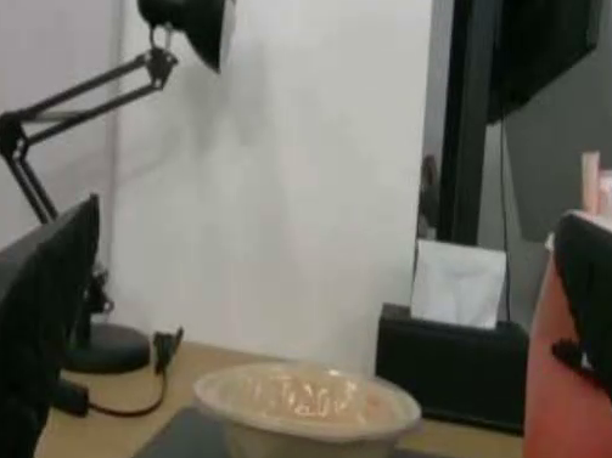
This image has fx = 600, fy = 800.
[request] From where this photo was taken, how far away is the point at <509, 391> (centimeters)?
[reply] 76.3
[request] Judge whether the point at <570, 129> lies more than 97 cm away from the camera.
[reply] Yep.
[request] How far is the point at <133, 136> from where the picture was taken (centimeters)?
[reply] 102.0
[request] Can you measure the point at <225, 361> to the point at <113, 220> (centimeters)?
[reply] 29.2
